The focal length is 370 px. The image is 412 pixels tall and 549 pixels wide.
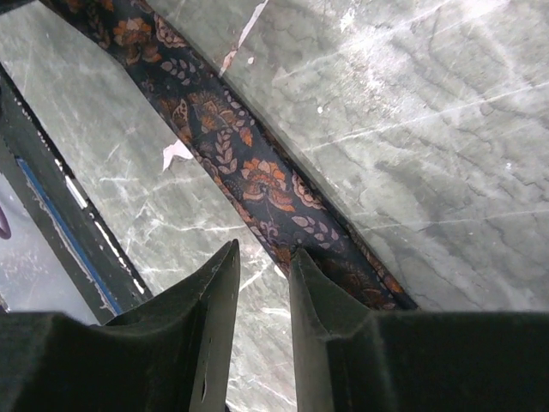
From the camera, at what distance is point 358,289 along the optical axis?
0.473ft

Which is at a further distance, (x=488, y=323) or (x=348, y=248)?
(x=348, y=248)

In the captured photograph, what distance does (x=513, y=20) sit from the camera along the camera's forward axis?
93 millimetres

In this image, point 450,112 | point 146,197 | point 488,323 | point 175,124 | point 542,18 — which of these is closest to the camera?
point 488,323

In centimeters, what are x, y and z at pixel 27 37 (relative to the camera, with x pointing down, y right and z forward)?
(-11.8, -17.3, 25.8)

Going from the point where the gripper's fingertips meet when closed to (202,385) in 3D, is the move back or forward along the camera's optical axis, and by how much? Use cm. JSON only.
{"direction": "back", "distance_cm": 7.1}

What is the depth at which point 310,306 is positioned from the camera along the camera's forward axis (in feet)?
0.27

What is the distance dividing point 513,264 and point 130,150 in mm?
203

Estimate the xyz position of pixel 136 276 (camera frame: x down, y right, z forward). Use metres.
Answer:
(0.054, -0.105, 0.285)

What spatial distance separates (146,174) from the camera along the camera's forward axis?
0.741ft

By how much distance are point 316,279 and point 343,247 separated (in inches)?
1.78

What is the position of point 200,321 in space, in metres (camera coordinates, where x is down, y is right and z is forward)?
(0.024, -0.015, 0.077)

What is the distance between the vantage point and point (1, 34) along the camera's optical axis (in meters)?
0.28

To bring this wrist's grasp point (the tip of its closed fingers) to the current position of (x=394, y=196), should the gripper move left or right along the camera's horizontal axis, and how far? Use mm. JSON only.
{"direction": "right", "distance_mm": 47}

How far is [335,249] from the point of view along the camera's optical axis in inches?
5.73

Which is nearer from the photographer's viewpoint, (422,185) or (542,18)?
(542,18)

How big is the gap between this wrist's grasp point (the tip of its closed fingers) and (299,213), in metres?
0.02

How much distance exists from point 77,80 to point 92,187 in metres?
0.08

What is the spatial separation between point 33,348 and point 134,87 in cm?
19.5

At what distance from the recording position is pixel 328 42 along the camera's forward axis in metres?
0.13

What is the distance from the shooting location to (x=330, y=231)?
145mm

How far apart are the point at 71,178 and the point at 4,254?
32.5 cm

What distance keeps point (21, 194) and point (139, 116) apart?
0.24 m

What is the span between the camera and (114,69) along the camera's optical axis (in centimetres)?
20.7

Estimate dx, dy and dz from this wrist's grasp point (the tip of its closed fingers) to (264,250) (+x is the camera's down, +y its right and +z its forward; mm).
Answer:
(4, 0, 35)

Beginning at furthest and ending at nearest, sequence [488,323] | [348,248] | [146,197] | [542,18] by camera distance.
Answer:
[146,197] > [348,248] > [542,18] > [488,323]

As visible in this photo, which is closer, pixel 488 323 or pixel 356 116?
pixel 488 323
